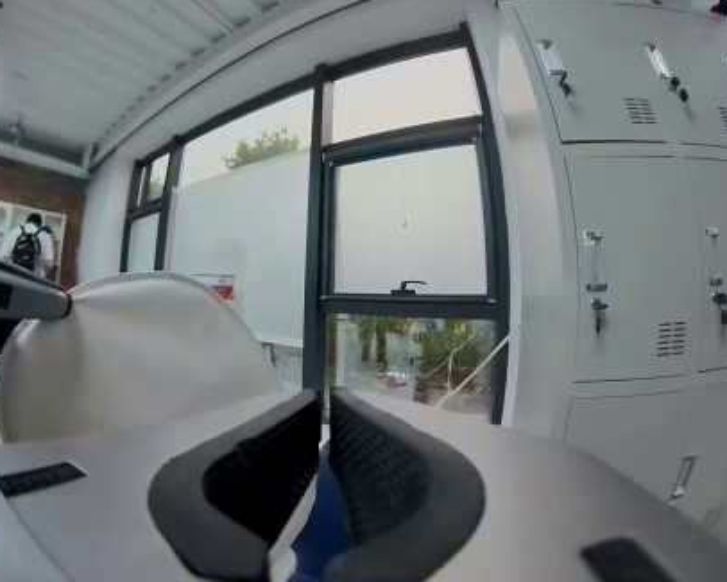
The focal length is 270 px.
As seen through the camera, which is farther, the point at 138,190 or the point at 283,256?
the point at 138,190

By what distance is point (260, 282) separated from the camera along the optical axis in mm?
1726

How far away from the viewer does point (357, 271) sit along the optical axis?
147.1cm

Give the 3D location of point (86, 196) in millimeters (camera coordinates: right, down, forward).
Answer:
(-3915, -1248, 2531)

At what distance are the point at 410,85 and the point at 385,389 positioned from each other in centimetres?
175.9

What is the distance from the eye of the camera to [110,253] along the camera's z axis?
2.38 meters

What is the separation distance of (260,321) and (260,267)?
14.32 inches

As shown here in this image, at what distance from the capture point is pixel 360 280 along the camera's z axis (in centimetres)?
146.5

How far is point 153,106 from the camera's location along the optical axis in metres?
1.71

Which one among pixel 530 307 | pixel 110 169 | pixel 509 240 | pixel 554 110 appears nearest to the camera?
pixel 554 110

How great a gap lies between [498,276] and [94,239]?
410.2 cm

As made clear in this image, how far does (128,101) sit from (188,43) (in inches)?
45.74

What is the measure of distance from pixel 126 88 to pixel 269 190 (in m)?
2.02

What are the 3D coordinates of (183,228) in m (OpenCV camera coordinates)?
(-1.628, -0.542, 2.088)

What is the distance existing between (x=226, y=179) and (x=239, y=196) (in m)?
0.25

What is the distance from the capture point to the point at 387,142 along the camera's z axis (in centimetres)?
134.5

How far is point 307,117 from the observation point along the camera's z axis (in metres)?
1.61

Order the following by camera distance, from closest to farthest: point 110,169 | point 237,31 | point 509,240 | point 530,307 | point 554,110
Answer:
1. point 554,110
2. point 530,307
3. point 509,240
4. point 237,31
5. point 110,169

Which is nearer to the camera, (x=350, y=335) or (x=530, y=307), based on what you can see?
(x=530, y=307)

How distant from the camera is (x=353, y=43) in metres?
1.32

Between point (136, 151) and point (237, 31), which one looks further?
point (136, 151)

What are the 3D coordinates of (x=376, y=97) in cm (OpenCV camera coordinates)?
(11.5, -118.8, 143.7)

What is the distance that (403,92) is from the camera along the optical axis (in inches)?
54.06
